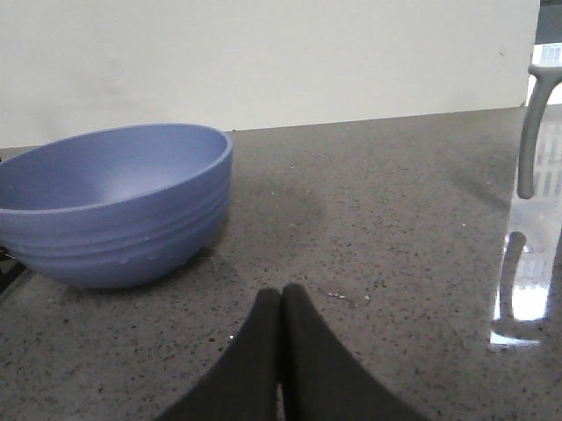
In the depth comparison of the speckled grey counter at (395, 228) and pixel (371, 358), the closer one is pixel (371, 358).
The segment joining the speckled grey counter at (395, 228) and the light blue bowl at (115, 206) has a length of 18.9 cm.
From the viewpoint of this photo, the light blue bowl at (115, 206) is 19.8 cm away.
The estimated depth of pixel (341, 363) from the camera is 7.7 cm.
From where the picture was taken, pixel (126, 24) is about 51.1 cm away.
